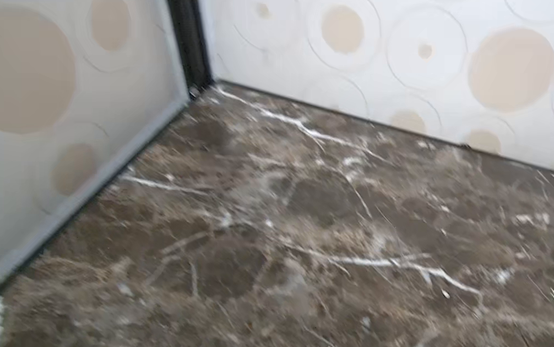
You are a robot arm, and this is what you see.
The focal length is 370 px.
Q1. How far from the surface at (348, 171) is the surface at (373, 302) (cm)?
A1. 16.3 centimetres.

Q2. Give the range difference of the surface at (224, 63) relative to the surface at (172, 135). [cm]
A2. 10.0 centimetres.

Q3. Determine whether the surface at (373, 302) or the surface at (6, 276) is closer to the camera.
A3. The surface at (373, 302).

Q4. I'd like the distance from the camera to the surface at (41, 52). [cm]
A4. 41.7 centimetres.

